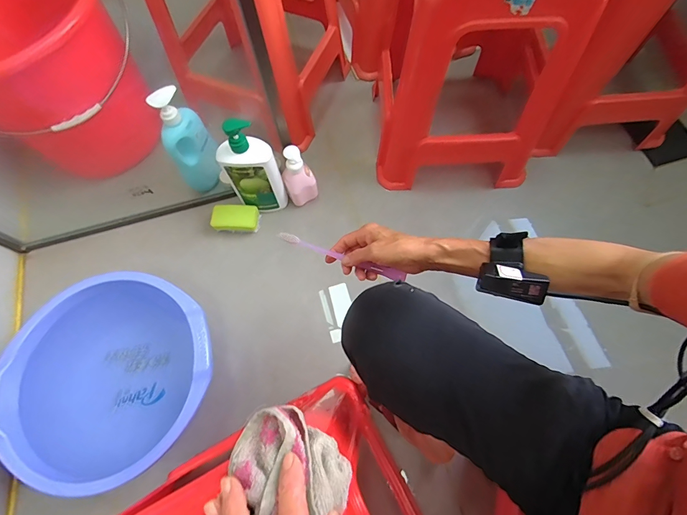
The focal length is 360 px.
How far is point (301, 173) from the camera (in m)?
0.789
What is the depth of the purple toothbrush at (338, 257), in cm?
50.0
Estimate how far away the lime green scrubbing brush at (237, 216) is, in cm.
84.3
